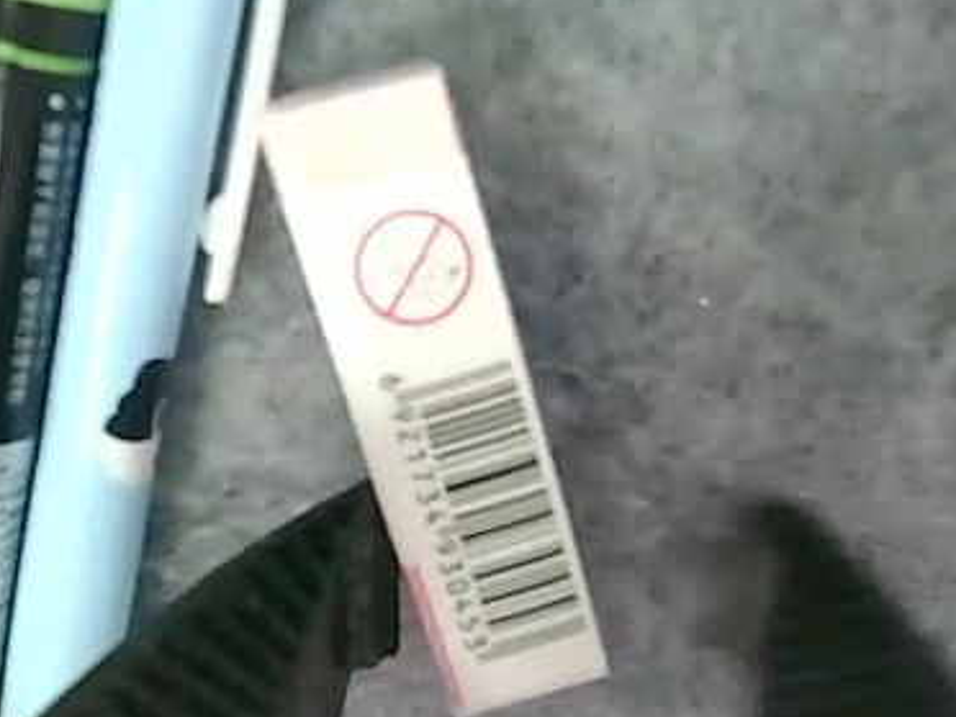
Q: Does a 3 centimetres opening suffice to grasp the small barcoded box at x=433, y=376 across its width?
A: Yes.
